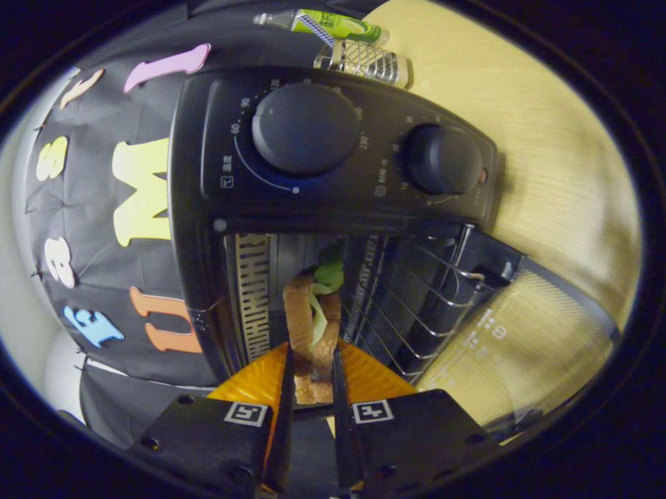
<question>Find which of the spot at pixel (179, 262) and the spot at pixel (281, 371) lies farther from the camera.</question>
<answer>the spot at pixel (281, 371)</answer>
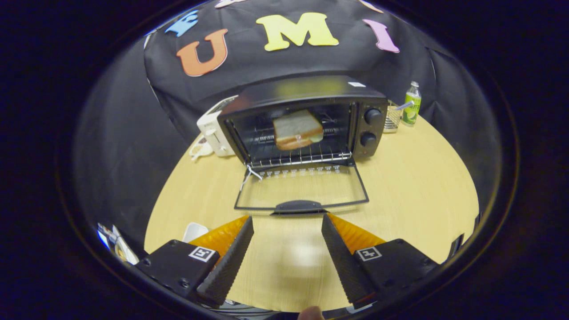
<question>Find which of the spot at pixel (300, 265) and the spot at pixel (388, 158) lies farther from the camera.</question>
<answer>the spot at pixel (388, 158)</answer>
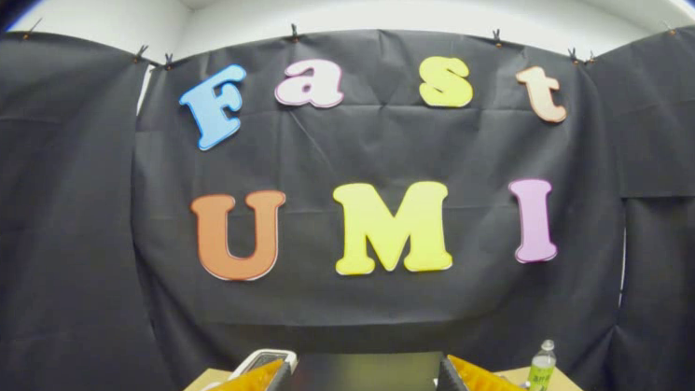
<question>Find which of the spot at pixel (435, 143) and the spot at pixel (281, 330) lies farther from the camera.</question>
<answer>the spot at pixel (435, 143)</answer>
